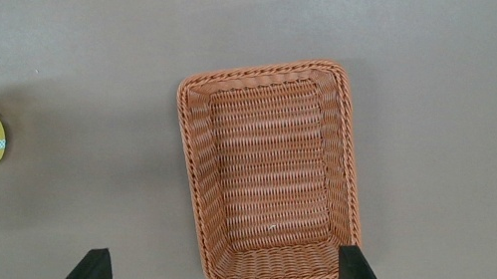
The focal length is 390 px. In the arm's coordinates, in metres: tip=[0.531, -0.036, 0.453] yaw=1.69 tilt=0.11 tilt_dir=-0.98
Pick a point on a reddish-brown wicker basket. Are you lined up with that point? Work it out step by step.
Reddish-brown wicker basket: pixel (267, 137)
Spot straight below the gripper: (268, 104)
Offset right in the picture ≈ -0.002 m
Offset up in the picture ≈ -0.052 m
Picture right, in the arm's axes = (cos(yaw), sin(yaw)) = (cos(1.69), sin(1.69)) = (-0.119, 0.993)
Picture up, in the arm's axes = (-sin(yaw), cos(yaw)) = (-0.993, -0.119)
Move = offset right × picture right + offset up × picture up = -0.002 × (-0.119, 0.993) + (-0.052) × (-0.993, -0.119) = (0.052, 0.004) m
New position = tip + move = (0.531, -0.036) + (0.052, 0.004) = (0.583, -0.032) m
Distance to move = √(0.052² + 0.004²) = 0.052 m
Lined up (within 0.02 m)? 0.052 ≥ 0.02, so no
